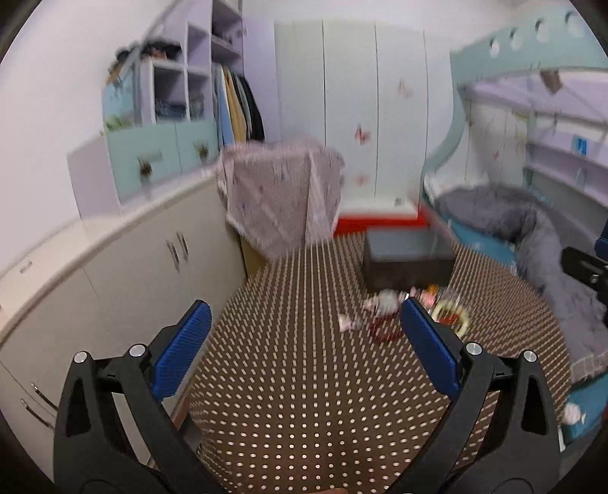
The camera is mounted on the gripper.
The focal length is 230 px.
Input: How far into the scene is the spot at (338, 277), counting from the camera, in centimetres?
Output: Around 39.8cm.
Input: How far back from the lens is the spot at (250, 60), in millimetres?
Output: The camera is 1366mm from the spot at (250, 60).
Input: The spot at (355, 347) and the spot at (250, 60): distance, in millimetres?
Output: Roughly 1869mm.
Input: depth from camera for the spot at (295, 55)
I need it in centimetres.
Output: 139.2cm, roughly.
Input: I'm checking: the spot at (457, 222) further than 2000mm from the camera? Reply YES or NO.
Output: NO
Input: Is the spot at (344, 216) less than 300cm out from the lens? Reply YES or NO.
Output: YES
